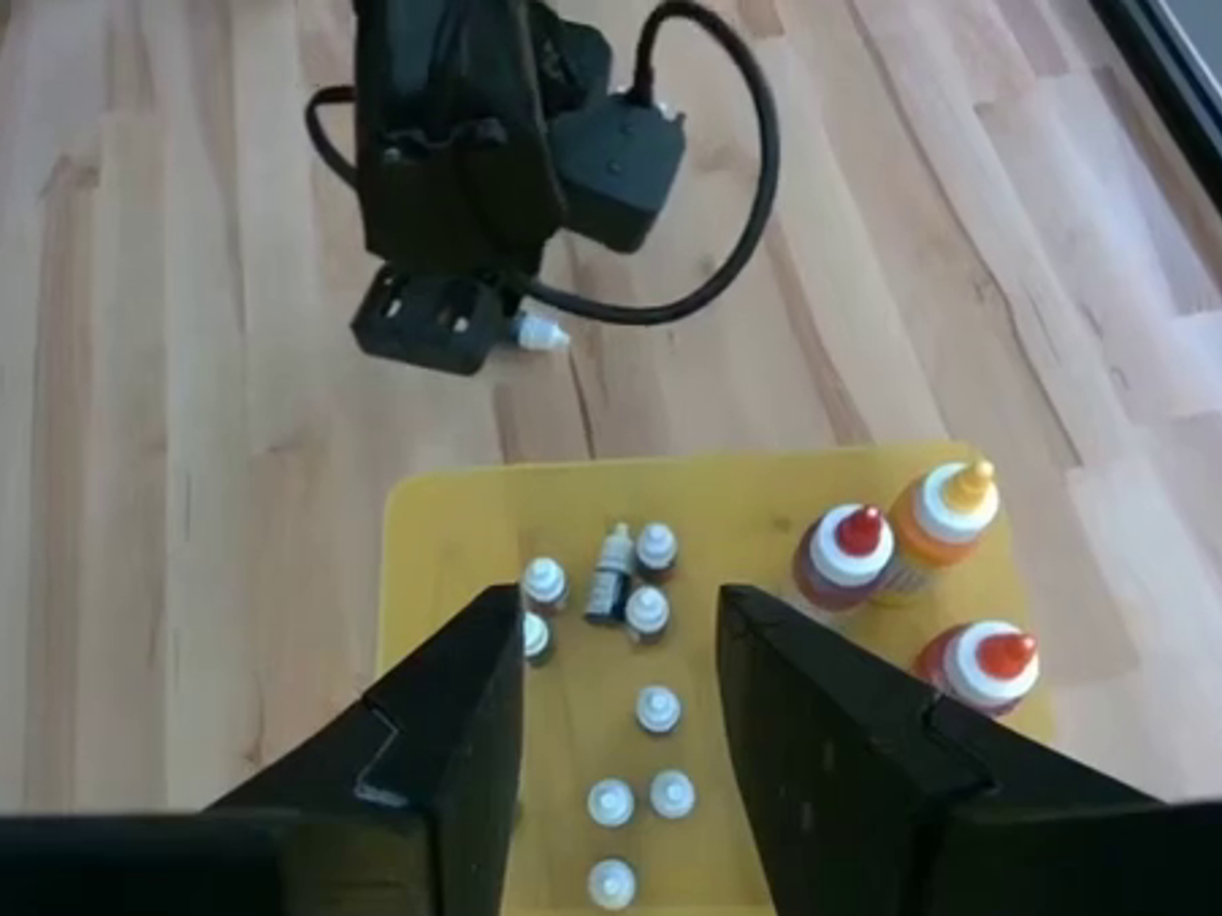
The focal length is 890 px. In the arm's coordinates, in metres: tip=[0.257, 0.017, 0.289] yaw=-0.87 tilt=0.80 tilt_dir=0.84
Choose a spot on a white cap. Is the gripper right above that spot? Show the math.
White cap: at (608, 879)
Where the gripper would land: (673, 802)
Offset right in the picture ≈ -0.026 m
Offset up in the picture ≈ -0.028 m
Picture right, in the arm's axes = (cos(yaw), sin(yaw)) = (cos(-0.87), sin(-0.87)) = (0.645, -0.764)
Picture up, in the arm's axes = (-sin(yaw), cos(yaw)) = (0.764, 0.645)
Move = offset right × picture right + offset up × picture up = -0.026 × (0.645, -0.764) + (-0.028) × (0.764, 0.645) = (-0.038, 0.002) m
Target = tip + move = (0.257, 0.017) + (-0.038, 0.002) = (0.219, 0.019) m
Distance to move = √((-0.038)² + 0.002²) = 0.038 m
Lined up (within 0.02 m)? 0.038 ≥ 0.02, so no
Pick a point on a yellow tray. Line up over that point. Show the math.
Yellow tray: at (494, 516)
Where the gripper would land: (673, 802)
Offset right in the picture ≈ -0.082 m
Offset up in the picture ≈ 0.139 m
Picture right, in the arm's axes = (cos(yaw), sin(yaw)) = (cos(-0.87), sin(-0.87)) = (0.645, -0.764)
Picture up, in the arm's axes = (-sin(yaw), cos(yaw)) = (0.764, 0.645)
Move = offset right × picture right + offset up × picture up = -0.082 × (0.645, -0.764) + 0.139 × (0.764, 0.645) = (0.053, 0.152) m
Target = tip + move = (0.257, 0.017) + (0.053, 0.152) = (0.310, 0.169) m
Distance to move = √(0.053² + 0.152²) = 0.161 m
Lined up to begin with (within 0.02 m)? 0.161 ≥ 0.02, so no
